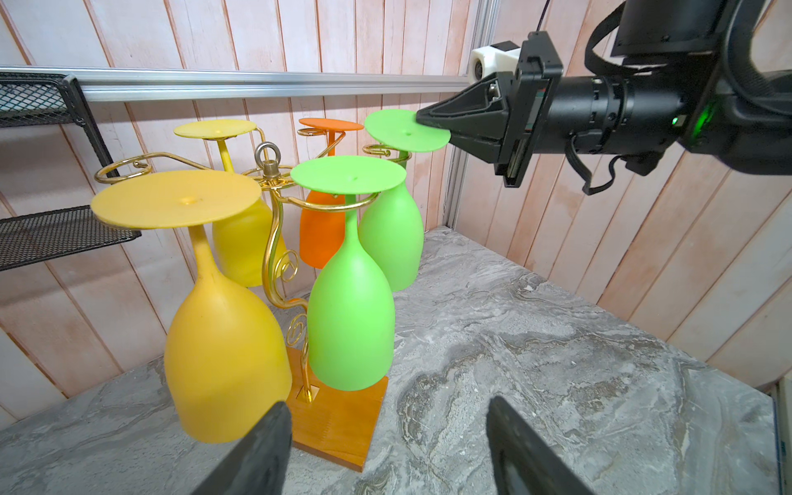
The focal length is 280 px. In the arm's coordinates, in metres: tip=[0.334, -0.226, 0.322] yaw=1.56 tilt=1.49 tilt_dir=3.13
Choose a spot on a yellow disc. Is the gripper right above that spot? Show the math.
Yellow disc: at (180, 198)
Where the gripper would land: below the image
Offset right in the image ≈ -0.112 m
Offset up in the image ≈ 0.087 m
Image right, in the arm's axes = (cos(yaw), sin(yaw)) = (cos(1.56), sin(1.56)) = (0.011, 1.000)
Image up, in the arm's axes = (-sin(yaw), cos(yaw)) = (-1.000, 0.011)
Move = offset right * image right + offset up * image up = -0.112 * (0.011, 1.000) + 0.087 * (-1.000, 0.011) = (-0.088, -0.111) m
Goal = tip + move = (0.334, -0.226) + (-0.088, -0.111) = (0.246, -0.337) m
Distance to move = sqrt((-0.088)^2 + (-0.111)^2) = 0.142 m
Lined up (within 0.02 m)? 0.142 >= 0.02, so no
